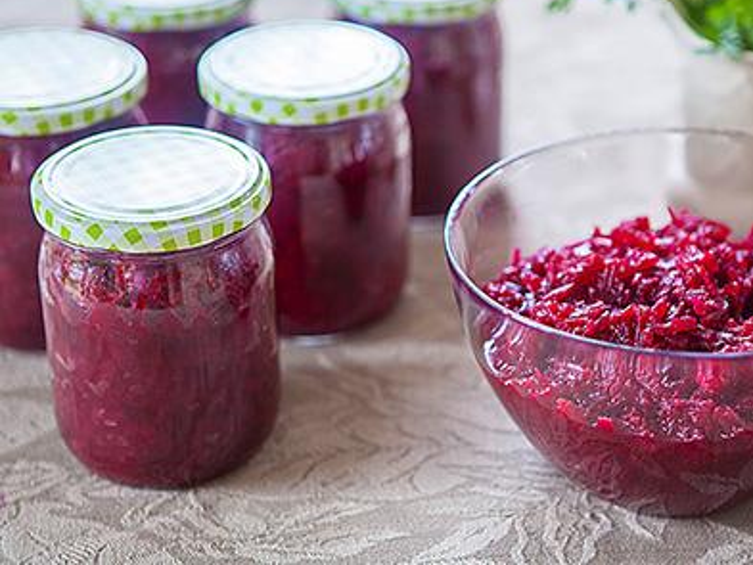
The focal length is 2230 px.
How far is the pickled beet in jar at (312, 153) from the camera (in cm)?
90.7
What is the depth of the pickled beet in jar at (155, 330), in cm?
81.4
